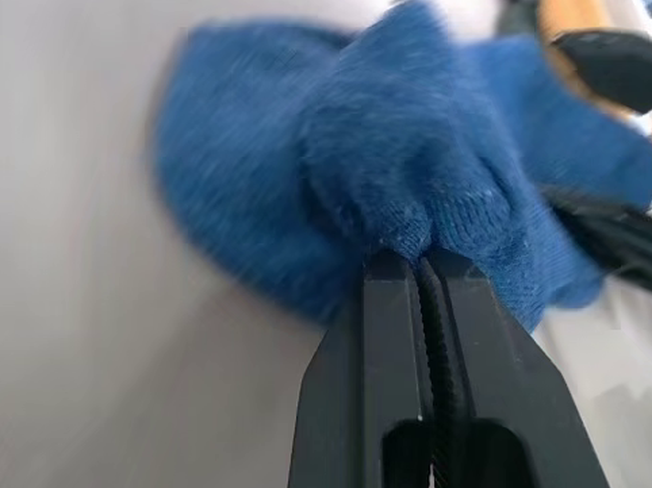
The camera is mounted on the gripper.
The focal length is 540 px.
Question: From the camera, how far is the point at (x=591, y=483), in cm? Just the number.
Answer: 5.3

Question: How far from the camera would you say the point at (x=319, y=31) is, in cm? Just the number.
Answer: 13.3

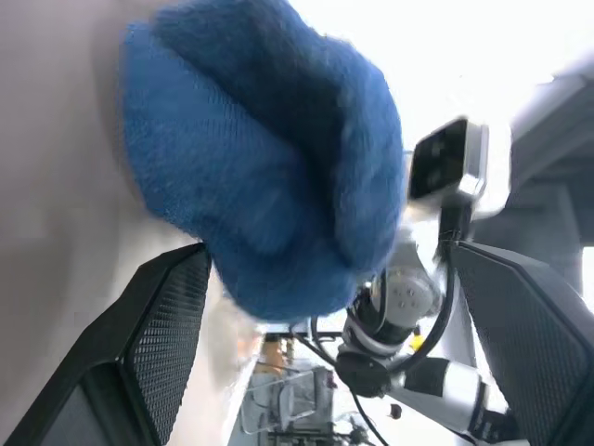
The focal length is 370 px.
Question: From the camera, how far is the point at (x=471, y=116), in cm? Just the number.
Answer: 17.3

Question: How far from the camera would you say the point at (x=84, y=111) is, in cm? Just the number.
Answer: 8.9

